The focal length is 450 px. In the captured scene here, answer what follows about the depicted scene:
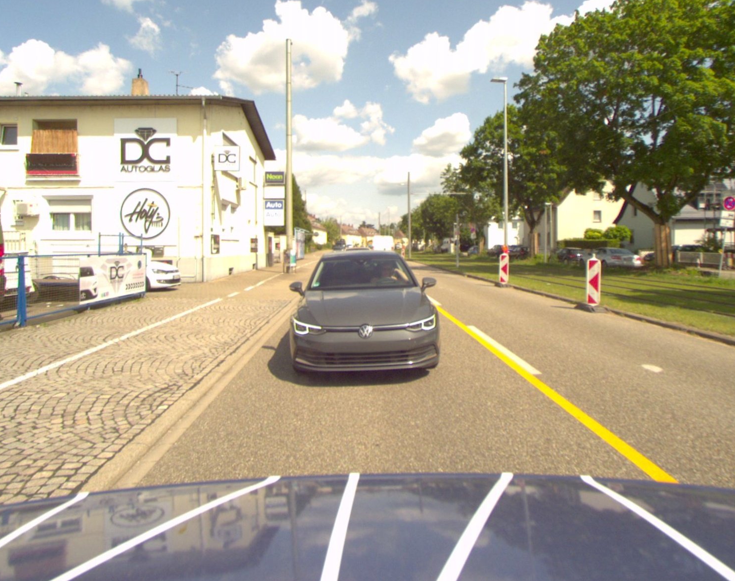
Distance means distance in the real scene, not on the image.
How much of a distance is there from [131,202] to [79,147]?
3.01 metres

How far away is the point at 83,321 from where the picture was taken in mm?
9463

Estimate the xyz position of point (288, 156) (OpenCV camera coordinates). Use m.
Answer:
(-4.13, -6.97, 22.86)

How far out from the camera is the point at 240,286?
56.8 ft

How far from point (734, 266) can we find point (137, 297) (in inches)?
1288

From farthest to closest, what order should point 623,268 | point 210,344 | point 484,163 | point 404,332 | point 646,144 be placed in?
1. point 484,163
2. point 646,144
3. point 623,268
4. point 210,344
5. point 404,332

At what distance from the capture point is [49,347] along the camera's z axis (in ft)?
23.2

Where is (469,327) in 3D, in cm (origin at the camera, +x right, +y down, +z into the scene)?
(193, 68, 886)

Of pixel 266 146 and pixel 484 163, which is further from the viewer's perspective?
pixel 484 163

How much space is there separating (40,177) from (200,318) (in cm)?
1255

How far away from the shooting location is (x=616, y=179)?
73.5ft

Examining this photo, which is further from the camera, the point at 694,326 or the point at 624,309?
the point at 624,309

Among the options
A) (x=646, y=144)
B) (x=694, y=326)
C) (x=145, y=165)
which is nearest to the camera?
(x=694, y=326)

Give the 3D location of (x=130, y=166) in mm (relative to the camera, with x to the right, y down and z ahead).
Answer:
(-9355, -4897, 17148)

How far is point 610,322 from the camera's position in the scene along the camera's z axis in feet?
33.1

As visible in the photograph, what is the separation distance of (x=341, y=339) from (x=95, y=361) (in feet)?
12.9

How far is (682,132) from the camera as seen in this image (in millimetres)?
18566

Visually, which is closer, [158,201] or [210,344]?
[210,344]

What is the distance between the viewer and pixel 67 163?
1686 cm

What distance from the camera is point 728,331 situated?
8.66 m

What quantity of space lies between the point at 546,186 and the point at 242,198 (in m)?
27.8

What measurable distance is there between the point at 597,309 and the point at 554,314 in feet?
2.98

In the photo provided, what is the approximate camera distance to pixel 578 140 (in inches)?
902
